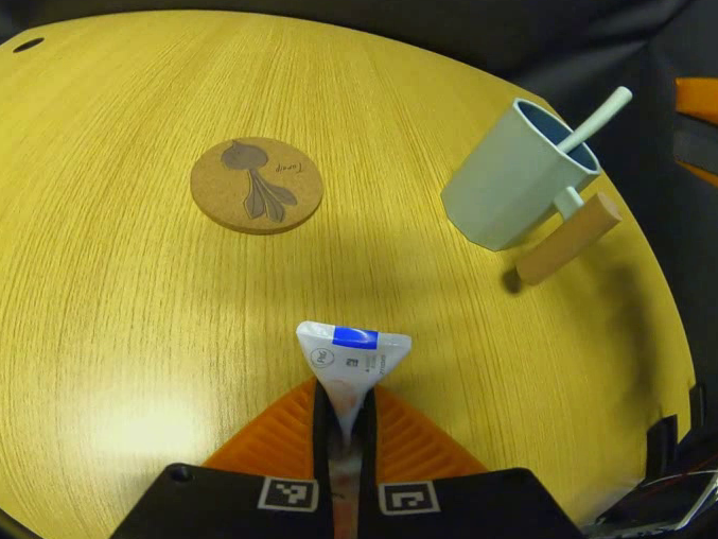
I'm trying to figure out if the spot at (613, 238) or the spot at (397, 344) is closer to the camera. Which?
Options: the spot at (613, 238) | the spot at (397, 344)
the spot at (397, 344)
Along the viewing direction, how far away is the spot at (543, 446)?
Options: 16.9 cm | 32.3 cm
16.9 cm
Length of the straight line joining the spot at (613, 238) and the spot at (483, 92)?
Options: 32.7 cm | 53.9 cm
32.7 cm
